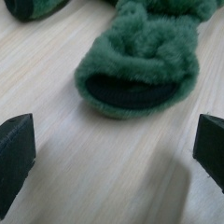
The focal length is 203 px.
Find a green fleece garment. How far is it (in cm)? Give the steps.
Pixel: (147, 51)
Edges: (104, 31), (198, 71)
Size in pixels = √((198 - 104)² + (71 - 31)²) = 102 px
Actual size ≈ 5.4 cm
Distance = focal length · actual size / size in pixels = 203 · 5.4 / 102 = 10.7 cm
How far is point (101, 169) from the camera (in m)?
0.105
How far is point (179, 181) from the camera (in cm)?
10.4
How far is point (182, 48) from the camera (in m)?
0.106
